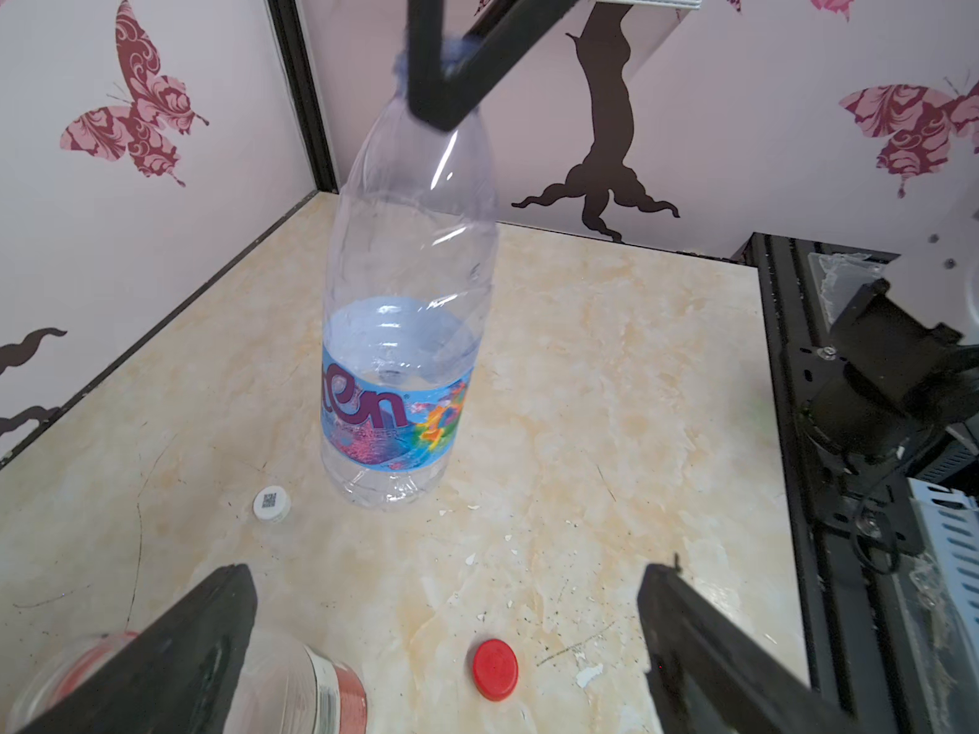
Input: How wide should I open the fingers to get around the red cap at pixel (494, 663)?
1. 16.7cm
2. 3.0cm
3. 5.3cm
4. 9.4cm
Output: 2.
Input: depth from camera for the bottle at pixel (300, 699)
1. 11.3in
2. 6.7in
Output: 2.
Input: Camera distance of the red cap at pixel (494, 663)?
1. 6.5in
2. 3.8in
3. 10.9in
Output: 3.
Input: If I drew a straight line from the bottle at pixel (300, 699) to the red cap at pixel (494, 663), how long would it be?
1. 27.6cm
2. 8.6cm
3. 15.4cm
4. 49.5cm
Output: 3.
